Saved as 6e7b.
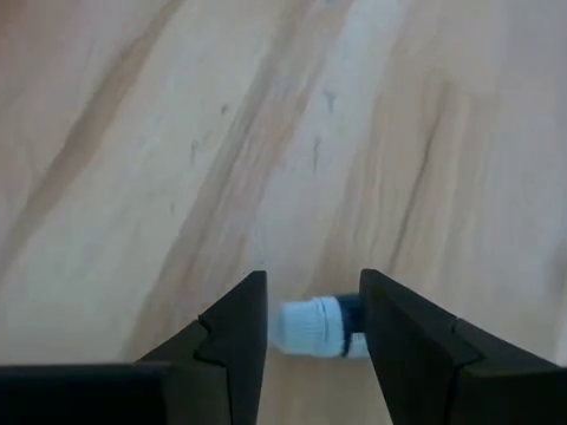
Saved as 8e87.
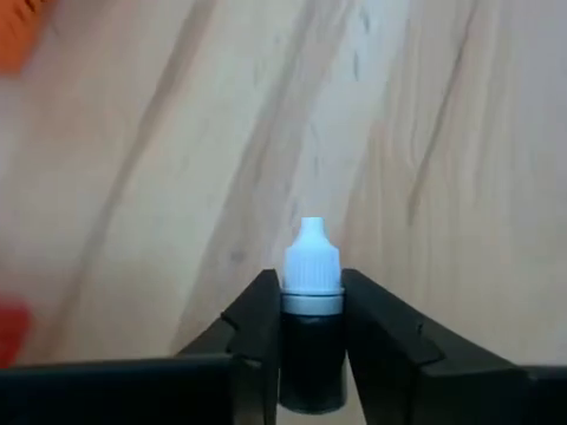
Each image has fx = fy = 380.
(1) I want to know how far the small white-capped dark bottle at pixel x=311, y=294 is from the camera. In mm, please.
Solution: 91
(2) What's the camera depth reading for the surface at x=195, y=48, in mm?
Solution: 168
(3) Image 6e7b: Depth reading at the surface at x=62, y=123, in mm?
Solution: 126
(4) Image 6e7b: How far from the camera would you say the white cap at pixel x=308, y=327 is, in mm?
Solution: 109
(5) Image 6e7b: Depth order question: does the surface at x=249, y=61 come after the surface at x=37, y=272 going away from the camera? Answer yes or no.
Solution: Yes.
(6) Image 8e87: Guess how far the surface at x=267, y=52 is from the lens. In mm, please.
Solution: 167
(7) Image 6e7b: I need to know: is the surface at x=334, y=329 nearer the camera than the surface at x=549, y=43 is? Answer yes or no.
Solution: Yes.
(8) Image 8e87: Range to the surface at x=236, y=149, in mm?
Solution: 158
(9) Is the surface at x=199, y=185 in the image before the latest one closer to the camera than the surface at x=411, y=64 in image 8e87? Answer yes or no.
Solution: Yes.
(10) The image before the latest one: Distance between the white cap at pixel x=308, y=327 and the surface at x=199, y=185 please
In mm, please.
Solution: 59
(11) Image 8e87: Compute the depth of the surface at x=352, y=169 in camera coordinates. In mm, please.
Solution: 154
